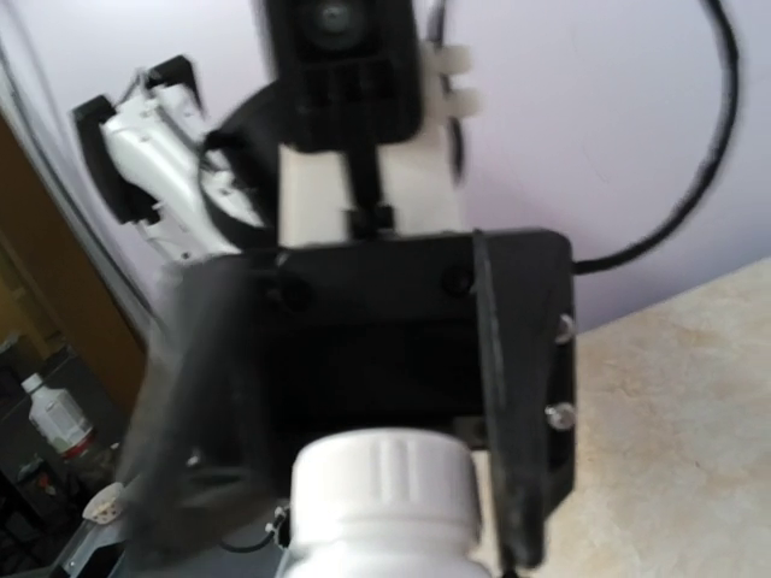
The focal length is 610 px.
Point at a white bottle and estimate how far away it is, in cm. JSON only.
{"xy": [383, 499], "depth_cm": 8.0}
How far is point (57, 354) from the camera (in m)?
5.849
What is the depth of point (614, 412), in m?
0.524
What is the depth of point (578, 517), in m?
0.439
